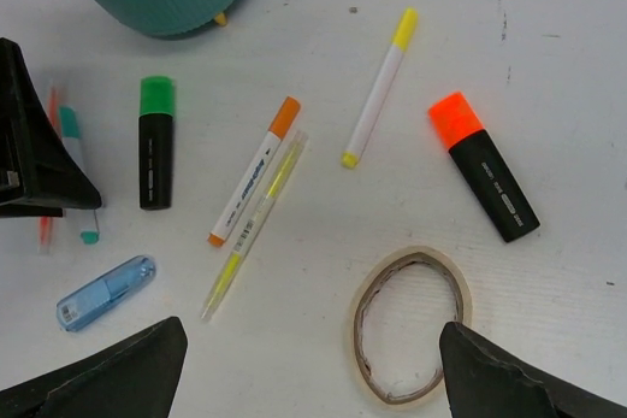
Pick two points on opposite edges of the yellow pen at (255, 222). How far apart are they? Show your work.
Real span ≈ 15.3 cm
Edge pixels: (203, 318), (304, 133)
Apparent span = √((304 − 203)² + (318 − 133)²) = 211 px
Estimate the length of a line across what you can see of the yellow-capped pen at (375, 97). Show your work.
Real span ≈ 12.5 cm
Edge pixels: (346, 167), (413, 10)
Apparent span = √((413 − 346)² + (167 − 10)²) = 171 px
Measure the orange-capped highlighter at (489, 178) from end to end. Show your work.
Real span ≈ 10.4 cm
Edge pixels: (443, 101), (523, 235)
Apparent span = √((523 − 443)² + (235 − 101)²) = 156 px
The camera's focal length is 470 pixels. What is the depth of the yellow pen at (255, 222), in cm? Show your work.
Distance from the camera = focal length × real span / apparent span = 470 × 15.3 / 211 = 34.1 cm
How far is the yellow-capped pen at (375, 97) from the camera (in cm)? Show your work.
Distance from the camera = focal length × real span / apparent span = 470 × 12.5 / 171 = 34.4 cm
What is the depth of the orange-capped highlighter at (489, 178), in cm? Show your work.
Distance from the camera = focal length × real span / apparent span = 470 × 10.4 / 156 = 31.3 cm
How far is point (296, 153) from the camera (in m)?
0.344
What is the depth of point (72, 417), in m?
0.087
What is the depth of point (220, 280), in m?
0.342
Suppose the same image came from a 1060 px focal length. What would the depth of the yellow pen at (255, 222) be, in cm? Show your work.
Distance from the camera = focal length × real span / apparent span = 1060 × 15.3 / 211 = 76.9 cm
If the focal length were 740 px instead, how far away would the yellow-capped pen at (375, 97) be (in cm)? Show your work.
Distance from the camera = focal length × real span / apparent span = 740 × 12.5 / 171 = 54.1 cm
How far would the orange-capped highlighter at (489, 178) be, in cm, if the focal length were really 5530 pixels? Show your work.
Distance from the camera = focal length × real span / apparent span = 5530 × 10.4 / 156 = 368.7 cm
